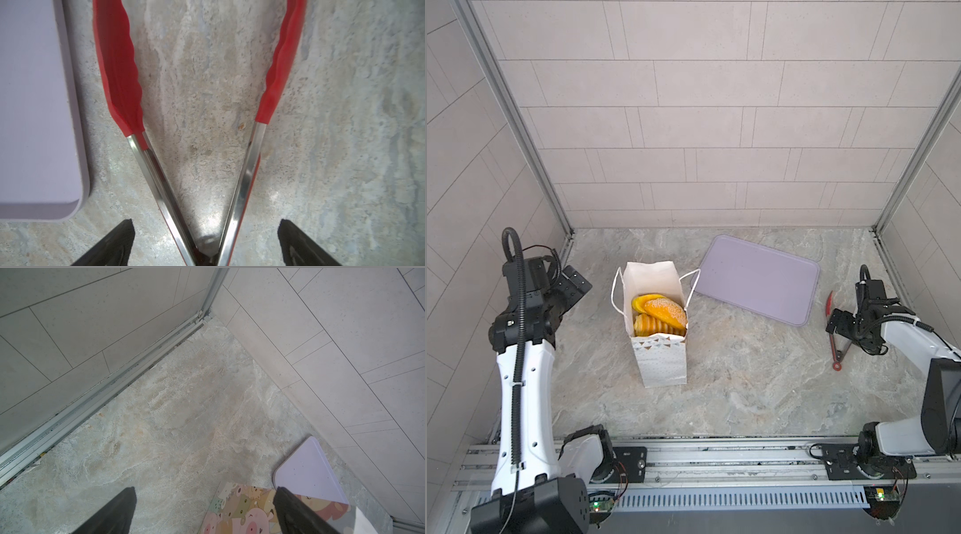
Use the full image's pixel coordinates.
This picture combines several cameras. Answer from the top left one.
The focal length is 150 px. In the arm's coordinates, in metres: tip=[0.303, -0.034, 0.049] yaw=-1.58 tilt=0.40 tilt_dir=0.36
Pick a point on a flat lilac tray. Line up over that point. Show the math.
Flat lilac tray: at (34, 115)
Going straight down, the gripper lands at: (209, 202)
Gap right in the image ≈ -0.161 m
Gap up in the image ≈ 0.072 m
Image right, in the arm's axes = (cos(yaw), sin(yaw)) = (cos(-1.58), sin(-1.58)) = (-0.009, -1.000)
Image up, in the arm's axes = (-sin(yaw), cos(yaw)) = (1.000, -0.009)
Move = gap right · image right + gap up · image up = -0.161 · (-0.009, -1.000) + 0.072 · (1.000, -0.009) = (0.073, 0.160) m
Goal = tip + move = (0.303, -0.034) + (0.073, 0.160) = (0.376, 0.126) m
Length of the move = √(0.073² + 0.160²) = 0.176 m
Lined up before the move (within 0.02 m)? 0.176 ≥ 0.02, so no
